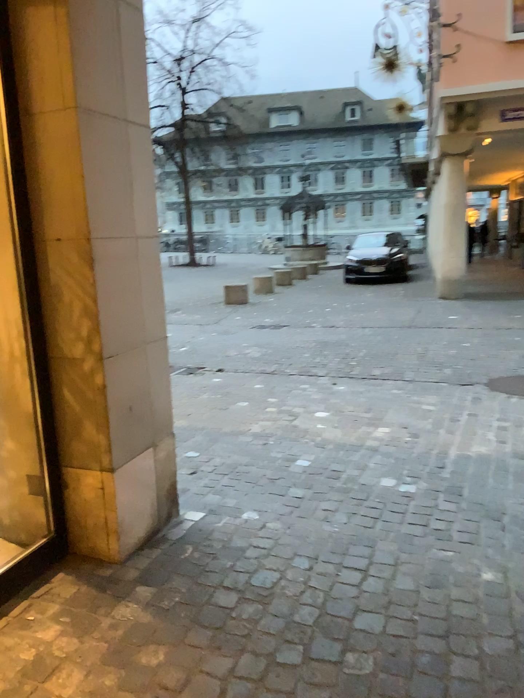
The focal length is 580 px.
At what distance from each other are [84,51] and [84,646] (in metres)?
2.02

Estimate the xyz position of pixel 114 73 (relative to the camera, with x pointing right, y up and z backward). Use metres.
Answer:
(-0.55, 1.01, -2.18)

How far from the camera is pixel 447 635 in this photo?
6.06ft

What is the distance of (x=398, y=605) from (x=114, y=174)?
188 cm

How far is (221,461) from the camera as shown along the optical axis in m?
3.51

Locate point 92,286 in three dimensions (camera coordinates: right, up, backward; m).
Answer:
(-0.63, 0.21, -2.16)

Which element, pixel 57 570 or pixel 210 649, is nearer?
pixel 210 649

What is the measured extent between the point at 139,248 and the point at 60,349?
1.67 ft

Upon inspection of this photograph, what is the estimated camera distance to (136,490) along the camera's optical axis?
243cm

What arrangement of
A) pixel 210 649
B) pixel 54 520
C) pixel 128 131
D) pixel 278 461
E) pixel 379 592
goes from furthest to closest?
pixel 278 461
pixel 54 520
pixel 128 131
pixel 379 592
pixel 210 649

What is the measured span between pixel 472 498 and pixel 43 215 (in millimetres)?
2357

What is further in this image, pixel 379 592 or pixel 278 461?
pixel 278 461

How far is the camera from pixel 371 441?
12.3 ft

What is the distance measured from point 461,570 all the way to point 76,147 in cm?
213

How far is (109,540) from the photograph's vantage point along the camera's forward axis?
2295 millimetres

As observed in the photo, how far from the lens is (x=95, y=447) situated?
2.27m

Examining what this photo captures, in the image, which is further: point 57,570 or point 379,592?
point 57,570

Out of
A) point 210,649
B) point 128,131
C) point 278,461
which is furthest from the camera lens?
point 278,461

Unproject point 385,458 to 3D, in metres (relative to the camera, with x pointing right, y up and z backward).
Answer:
(0.74, -0.70, -3.45)

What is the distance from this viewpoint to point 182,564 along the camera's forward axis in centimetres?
230

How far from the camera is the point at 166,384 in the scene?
2.67m

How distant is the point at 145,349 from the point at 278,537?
1.00 metres

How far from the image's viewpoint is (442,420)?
414 centimetres
